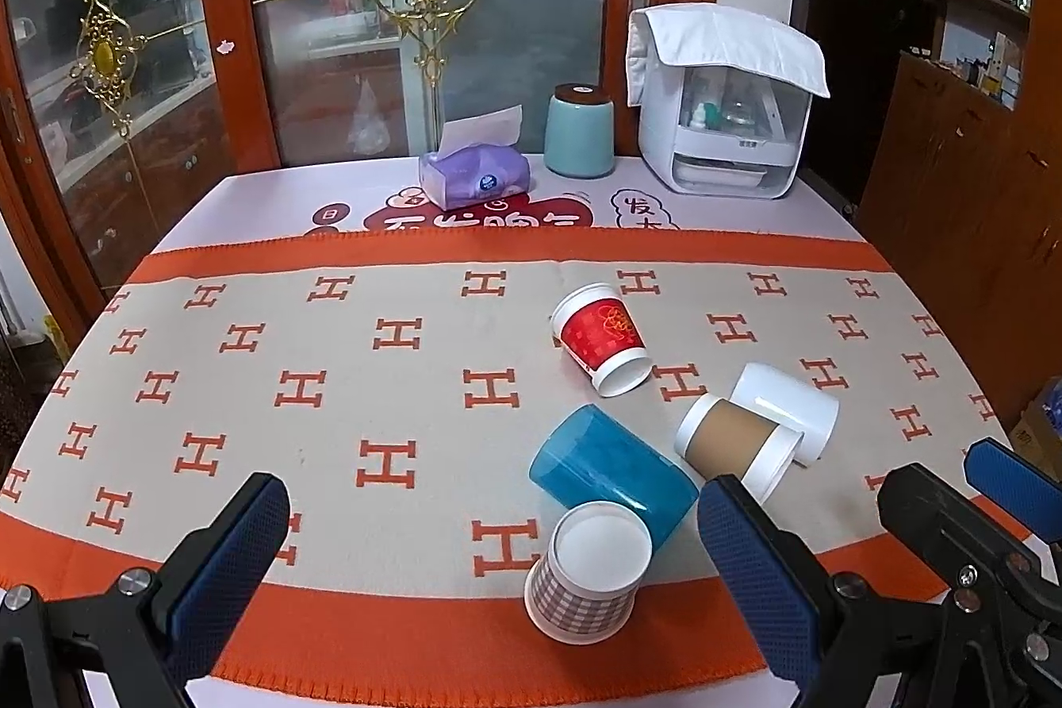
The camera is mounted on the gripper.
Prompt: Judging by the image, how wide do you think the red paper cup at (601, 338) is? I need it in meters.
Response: Roughly 0.060 meters.

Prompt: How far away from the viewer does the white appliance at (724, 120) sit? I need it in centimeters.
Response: About 60.8 centimeters from the camera.

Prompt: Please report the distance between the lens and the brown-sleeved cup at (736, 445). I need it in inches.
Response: Maybe 11.9 inches.

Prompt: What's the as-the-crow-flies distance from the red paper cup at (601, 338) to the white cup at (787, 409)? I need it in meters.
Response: Somewhere around 0.163 meters.

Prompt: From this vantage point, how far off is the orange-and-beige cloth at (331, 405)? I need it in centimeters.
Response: About 40.5 centimeters from the camera.

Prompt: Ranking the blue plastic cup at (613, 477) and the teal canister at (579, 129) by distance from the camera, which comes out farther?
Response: The teal canister is deeper.

